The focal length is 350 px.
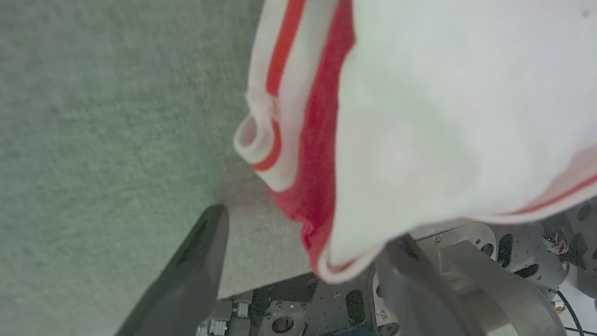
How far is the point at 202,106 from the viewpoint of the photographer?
0.310ft

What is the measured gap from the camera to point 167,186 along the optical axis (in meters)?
0.10

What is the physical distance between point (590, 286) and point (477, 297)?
1.577ft

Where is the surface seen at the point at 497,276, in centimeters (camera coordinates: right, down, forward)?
(20.4, 11.2, 35.9)

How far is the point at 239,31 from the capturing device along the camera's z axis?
8.5 cm

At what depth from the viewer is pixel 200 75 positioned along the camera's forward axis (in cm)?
9.0

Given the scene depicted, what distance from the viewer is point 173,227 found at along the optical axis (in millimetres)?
113

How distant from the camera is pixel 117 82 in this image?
0.08 m

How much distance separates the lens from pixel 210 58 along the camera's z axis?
0.09m

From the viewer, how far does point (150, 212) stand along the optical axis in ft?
0.35

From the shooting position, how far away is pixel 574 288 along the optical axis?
66.5 cm

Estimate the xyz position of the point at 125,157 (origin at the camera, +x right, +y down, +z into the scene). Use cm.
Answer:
(-4.7, -0.3, 9.6)

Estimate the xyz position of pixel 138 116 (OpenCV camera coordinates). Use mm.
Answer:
(-42, -13, 91)
